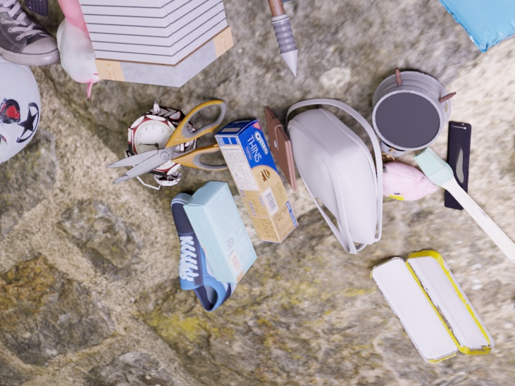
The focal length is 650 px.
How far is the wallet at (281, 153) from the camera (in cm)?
96.8
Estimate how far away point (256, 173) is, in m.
1.022
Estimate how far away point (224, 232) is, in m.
1.125
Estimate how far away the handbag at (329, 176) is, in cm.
94.4
